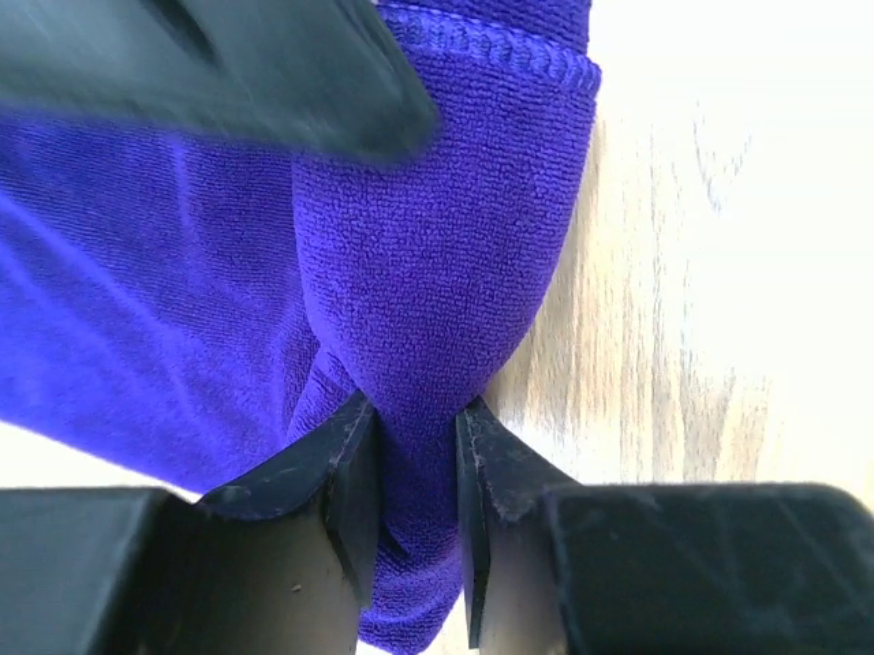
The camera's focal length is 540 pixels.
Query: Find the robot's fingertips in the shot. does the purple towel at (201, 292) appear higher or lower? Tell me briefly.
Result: In the shot, the purple towel at (201, 292) appears higher than the robot's fingertips.
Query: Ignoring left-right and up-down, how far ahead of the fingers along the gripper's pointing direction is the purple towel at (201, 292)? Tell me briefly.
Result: 3.9cm more.
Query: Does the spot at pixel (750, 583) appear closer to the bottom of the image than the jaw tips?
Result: Yes.
